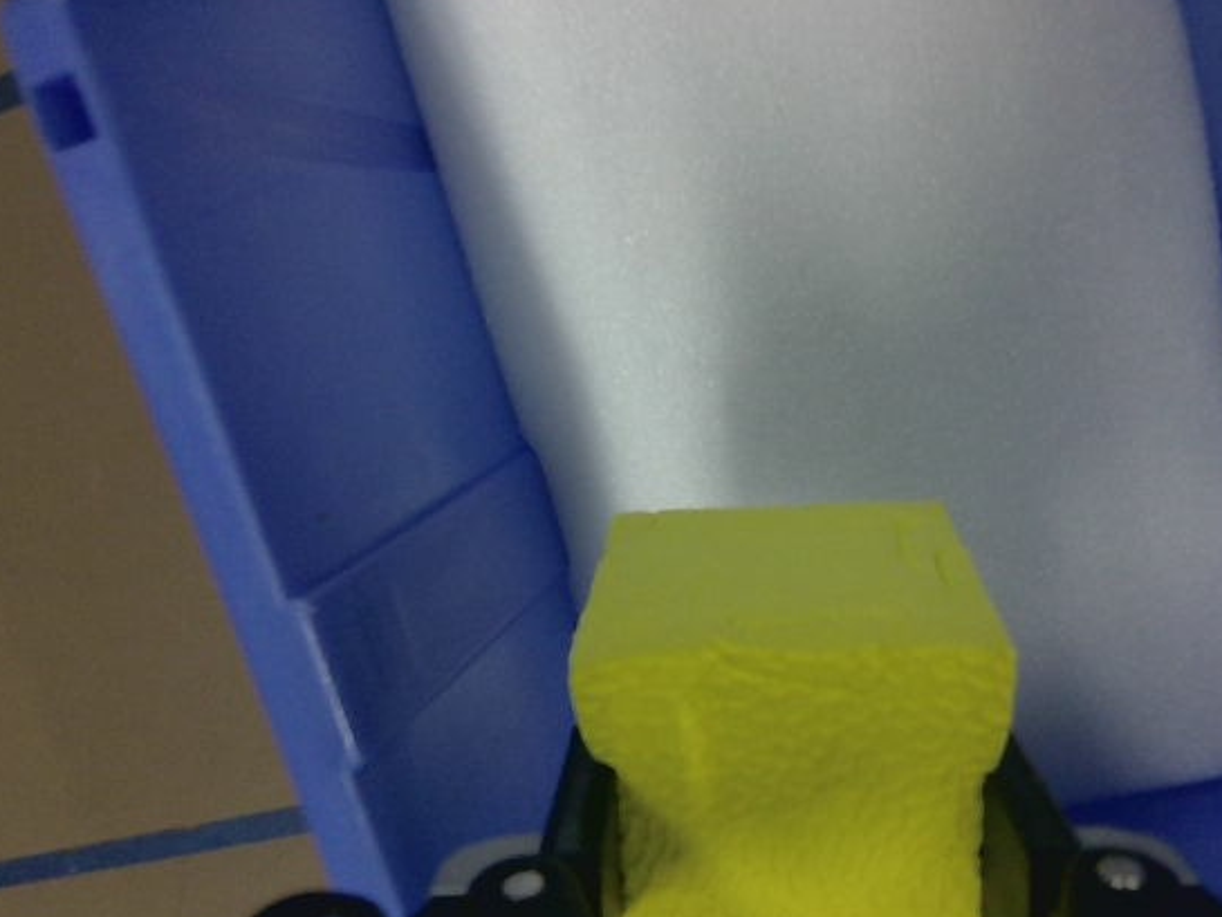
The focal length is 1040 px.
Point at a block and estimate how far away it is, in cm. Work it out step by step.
Location: (790, 729)
Edge pixels: (579, 724), (1010, 724)
Apparent span = 1010 - 579 = 431 px
Actual span ~ 6.0 cm
Depth = focal length * actual span / apparent span = 1040 * 6.0 / 431 = 14.5 cm
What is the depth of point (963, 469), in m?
0.25
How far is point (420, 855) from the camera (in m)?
0.17
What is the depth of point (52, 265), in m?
0.29
